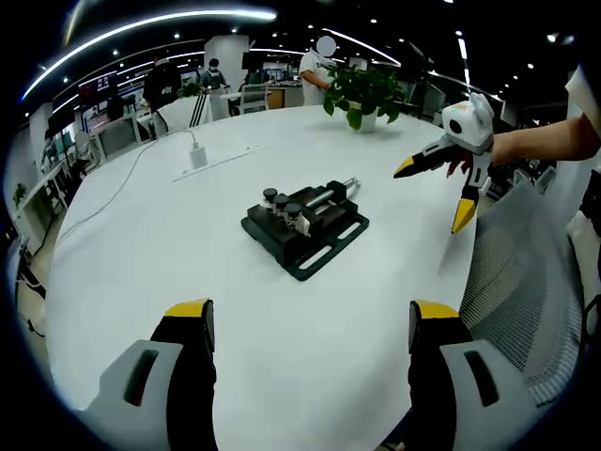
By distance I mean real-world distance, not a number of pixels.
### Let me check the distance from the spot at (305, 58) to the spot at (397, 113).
The 3D distance between the spot at (305, 58) and the spot at (397, 113) comes to 119.9 centimeters.

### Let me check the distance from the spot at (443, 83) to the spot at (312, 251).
The 3D distance between the spot at (443, 83) and the spot at (312, 251) comes to 580.1 centimeters.

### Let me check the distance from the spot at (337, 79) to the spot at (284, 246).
The 3D distance between the spot at (337, 79) and the spot at (284, 246) comes to 77.3 centimeters.

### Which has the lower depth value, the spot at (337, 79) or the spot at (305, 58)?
Of the spot at (305, 58) and the spot at (337, 79), the one nearer the lens is the spot at (337, 79).

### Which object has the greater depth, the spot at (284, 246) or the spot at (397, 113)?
Of the two, the spot at (284, 246) and the spot at (397, 113), the farther is the spot at (397, 113).

